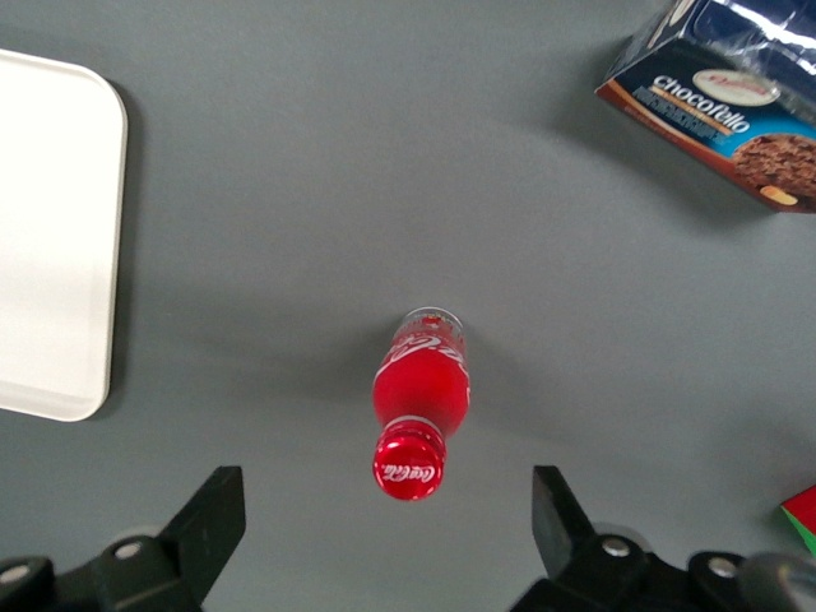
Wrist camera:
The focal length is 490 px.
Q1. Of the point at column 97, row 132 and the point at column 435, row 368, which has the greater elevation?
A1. point at column 435, row 368

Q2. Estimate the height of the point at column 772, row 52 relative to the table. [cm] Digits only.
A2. 12.6

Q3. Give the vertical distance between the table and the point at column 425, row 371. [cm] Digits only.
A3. 12.5

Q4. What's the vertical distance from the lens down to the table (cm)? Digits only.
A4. 36.0

